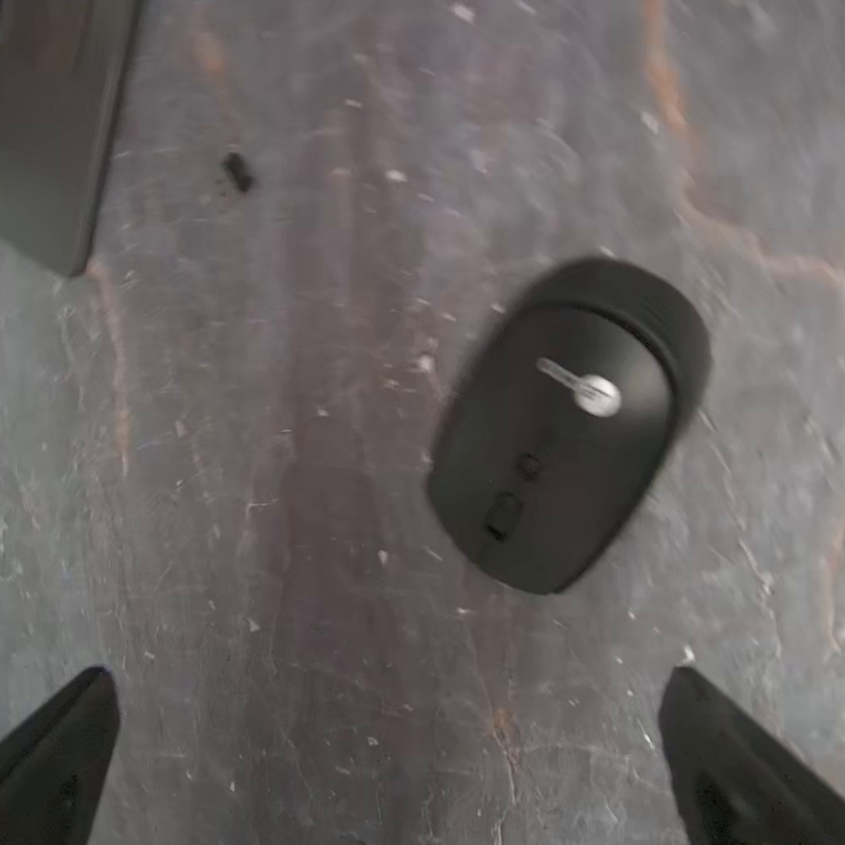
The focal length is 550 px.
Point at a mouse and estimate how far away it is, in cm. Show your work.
Position in the image: (548, 479)
Edge pixels: (474, 562), (652, 274)
Apparent size = sqrt((652 - 474)^2 + (562 - 274)^2) = 339 px
True size: about 9.8 cm
Depth = focal length * true size / apparent size = 550 * 9.8 / 339 = 15.9 cm
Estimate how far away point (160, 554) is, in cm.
26.1
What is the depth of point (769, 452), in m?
0.151
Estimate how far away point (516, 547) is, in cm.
17.1
